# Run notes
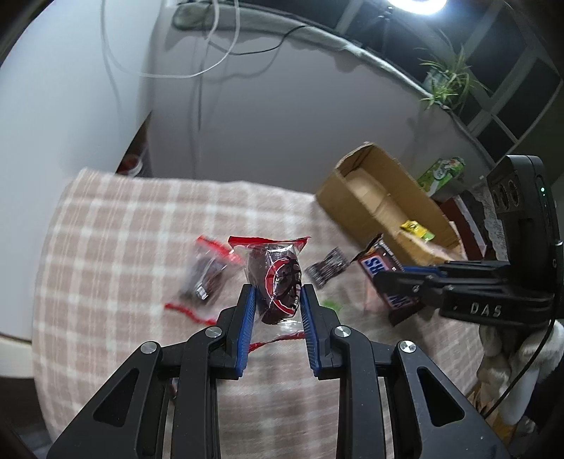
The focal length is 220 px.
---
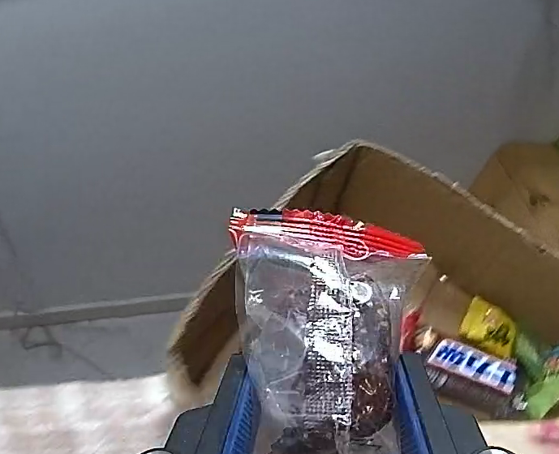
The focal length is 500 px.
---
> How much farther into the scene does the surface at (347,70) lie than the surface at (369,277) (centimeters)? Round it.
The gap is 48 centimeters.
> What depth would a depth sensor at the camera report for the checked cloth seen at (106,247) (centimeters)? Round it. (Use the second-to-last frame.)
Maybe 17 centimeters.
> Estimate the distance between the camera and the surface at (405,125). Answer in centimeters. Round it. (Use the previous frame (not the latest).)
Approximately 59 centimeters.
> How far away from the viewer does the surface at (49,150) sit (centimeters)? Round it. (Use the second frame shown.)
Estimated at 57 centimeters.
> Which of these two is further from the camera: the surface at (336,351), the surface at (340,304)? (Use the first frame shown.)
Probably the surface at (340,304).
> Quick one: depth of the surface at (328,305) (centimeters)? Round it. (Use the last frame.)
Approximately 11 centimeters.
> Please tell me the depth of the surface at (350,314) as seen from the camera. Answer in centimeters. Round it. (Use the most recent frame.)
Maybe 10 centimeters.
